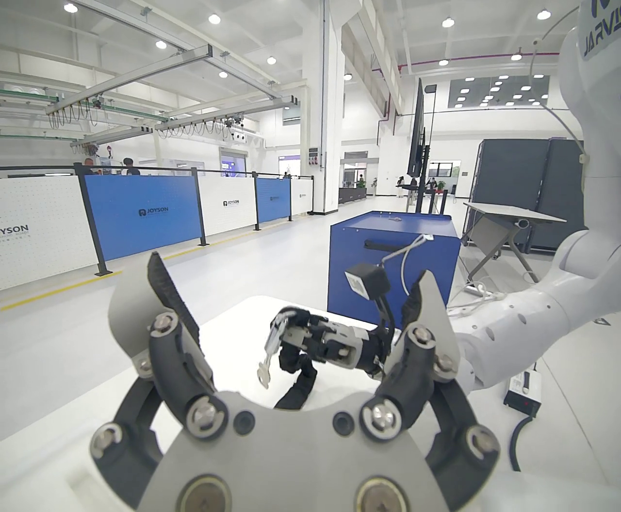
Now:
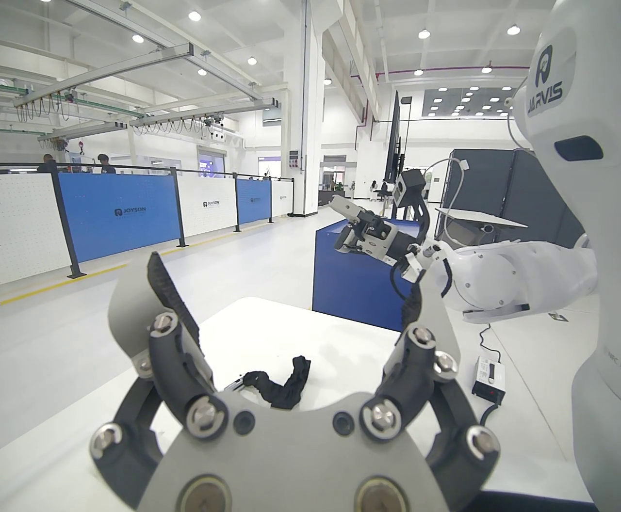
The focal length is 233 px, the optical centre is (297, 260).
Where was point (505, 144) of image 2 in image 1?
[539, 133]
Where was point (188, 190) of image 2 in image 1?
[209, 189]
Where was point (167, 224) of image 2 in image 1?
[188, 223]
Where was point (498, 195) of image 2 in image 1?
[532, 188]
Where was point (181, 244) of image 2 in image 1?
[202, 243]
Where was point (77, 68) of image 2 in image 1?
[105, 76]
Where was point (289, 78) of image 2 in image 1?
[308, 75]
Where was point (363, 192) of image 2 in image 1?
[386, 188]
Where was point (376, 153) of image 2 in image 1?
[399, 148]
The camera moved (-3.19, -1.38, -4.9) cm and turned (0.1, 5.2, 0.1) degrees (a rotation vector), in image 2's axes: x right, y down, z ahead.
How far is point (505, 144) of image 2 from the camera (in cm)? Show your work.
In image 1: (539, 133)
Lens distortion: too large to triangulate
Depth ≈ 522.5 cm
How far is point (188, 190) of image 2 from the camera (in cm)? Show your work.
In image 1: (209, 189)
Lens distortion: small
With the camera's turn undone = (209, 189) rotated by (-0.1, -5.2, -0.1) degrees = (184, 187)
Shift in x = 184 - 188 = -4 px, too small to triangulate
Depth ≈ 353.9 cm
